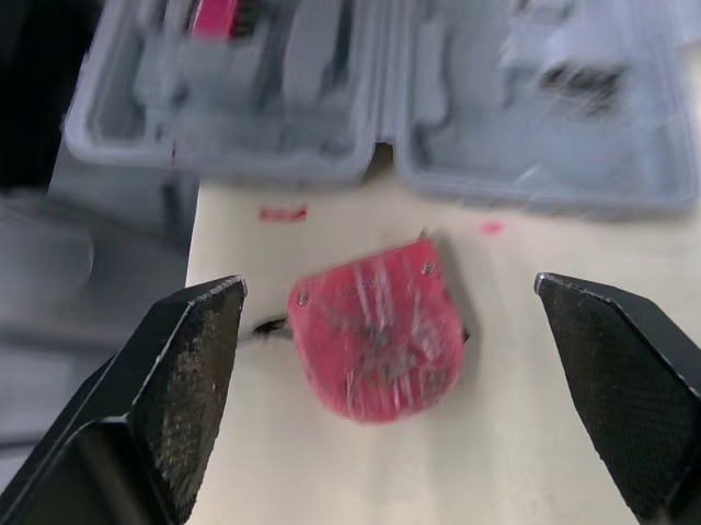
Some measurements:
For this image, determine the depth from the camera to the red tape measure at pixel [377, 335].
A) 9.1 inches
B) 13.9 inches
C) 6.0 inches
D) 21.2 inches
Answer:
C
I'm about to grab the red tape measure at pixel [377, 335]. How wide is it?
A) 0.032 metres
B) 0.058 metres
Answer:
B
